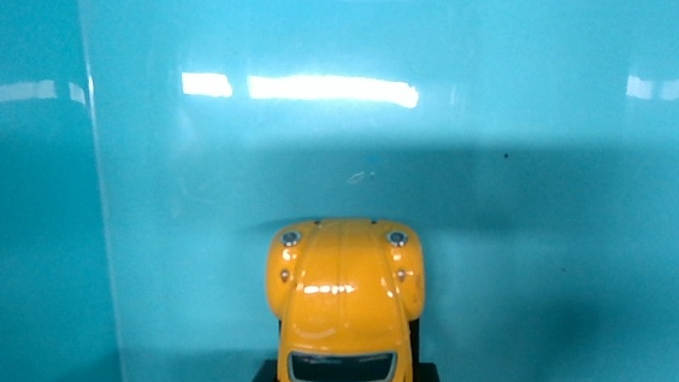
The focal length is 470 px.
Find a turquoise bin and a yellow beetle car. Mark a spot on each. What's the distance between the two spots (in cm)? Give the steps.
Turquoise bin: at (536, 99), depth ≈ 15.3 cm
Yellow beetle car: at (346, 277), depth ≈ 13.4 cm
Offset in the image plane ≈ 8.3 cm
Depth offset = 15.3 − 13.4 = 1.9 cm
Distance = √(offset in the image plane² + depth offset²) = √(8.3² + 1.9²) = 8.5 cm
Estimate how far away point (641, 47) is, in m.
0.149
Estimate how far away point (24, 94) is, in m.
0.132
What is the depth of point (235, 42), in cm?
15.0
